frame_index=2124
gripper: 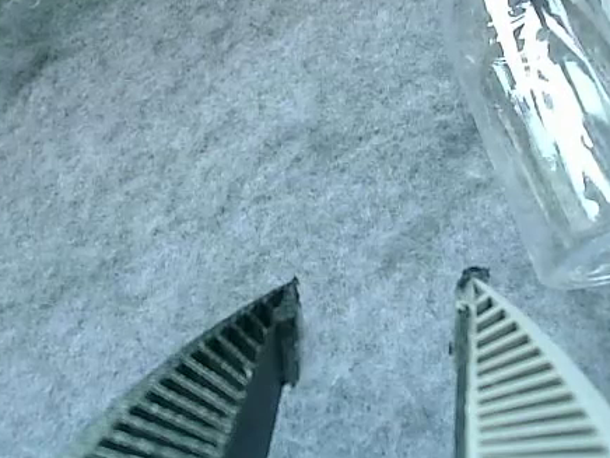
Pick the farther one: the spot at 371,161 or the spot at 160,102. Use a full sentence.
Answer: Comparing the spot at 160,102 and the spot at 371,161, the more distant object is the spot at 160,102.
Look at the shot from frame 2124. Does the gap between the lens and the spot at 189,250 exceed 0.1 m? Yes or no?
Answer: yes
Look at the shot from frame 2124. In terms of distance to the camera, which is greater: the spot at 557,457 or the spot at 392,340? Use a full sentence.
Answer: From the camera's viewpoint, the farther of the spot at 557,457 and the spot at 392,340 is the spot at 392,340.
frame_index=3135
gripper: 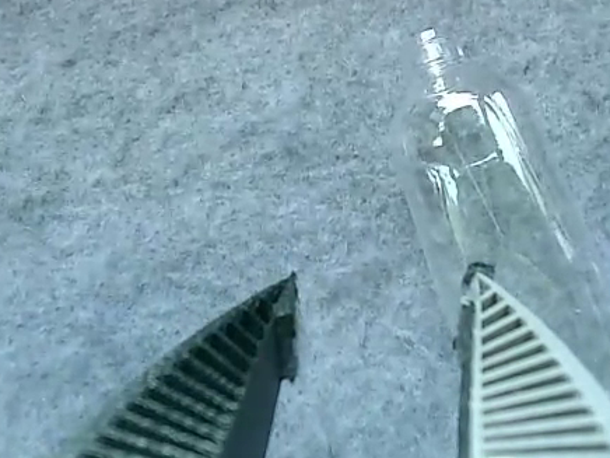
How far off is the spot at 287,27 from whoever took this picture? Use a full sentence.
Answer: Along the camera's viewing axis, the spot at 287,27 is 0.218 m out.
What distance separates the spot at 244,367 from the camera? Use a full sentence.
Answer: In camera coordinates, the spot at 244,367 has a depth of 0.107 m.
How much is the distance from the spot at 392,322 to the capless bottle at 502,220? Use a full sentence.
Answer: The actual distance between the spot at 392,322 and the capless bottle at 502,220 is close to 0.046 m.
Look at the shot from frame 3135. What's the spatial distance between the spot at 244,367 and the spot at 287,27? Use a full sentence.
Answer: distance from the spot at 244,367 to the spot at 287,27 is roughly 0.145 m
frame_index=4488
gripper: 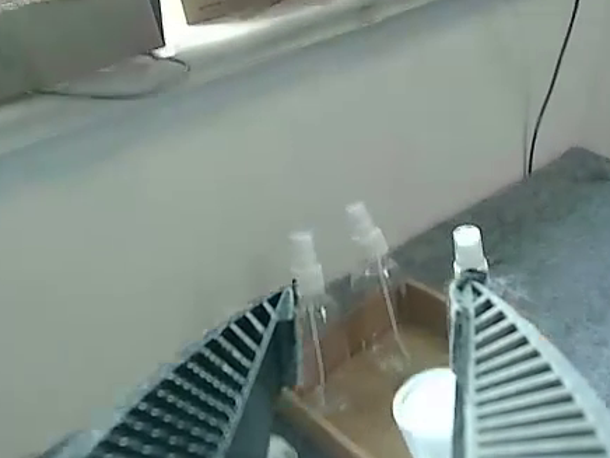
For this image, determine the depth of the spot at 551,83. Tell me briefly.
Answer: The depth at the spot at 551,83 is 0.726 m.
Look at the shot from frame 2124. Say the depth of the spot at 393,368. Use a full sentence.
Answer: Measured from the camera, the spot at 393,368 is 0.173 m away.
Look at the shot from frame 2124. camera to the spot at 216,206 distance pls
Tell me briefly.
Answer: The depth at the spot at 216,206 is 0.215 m.
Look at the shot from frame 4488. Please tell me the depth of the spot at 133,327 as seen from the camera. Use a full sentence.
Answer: The distance between the lens and the spot at 133,327 is 0.541 m.
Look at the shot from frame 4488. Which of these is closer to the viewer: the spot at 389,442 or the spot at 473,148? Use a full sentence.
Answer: Of the spot at 389,442 and the spot at 473,148, the camera is closer to the spot at 389,442.
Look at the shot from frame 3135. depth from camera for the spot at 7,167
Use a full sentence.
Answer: The distance from the camera to the spot at 7,167 is 0.207 m.
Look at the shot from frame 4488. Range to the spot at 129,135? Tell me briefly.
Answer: The depth at the spot at 129,135 is 0.488 m.
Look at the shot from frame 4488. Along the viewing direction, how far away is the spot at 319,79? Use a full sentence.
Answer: The camera is separated from the spot at 319,79 by 0.562 m.
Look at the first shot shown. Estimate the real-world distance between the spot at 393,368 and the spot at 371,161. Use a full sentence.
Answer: distance from the spot at 393,368 to the spot at 371,161 is roughly 0.065 m
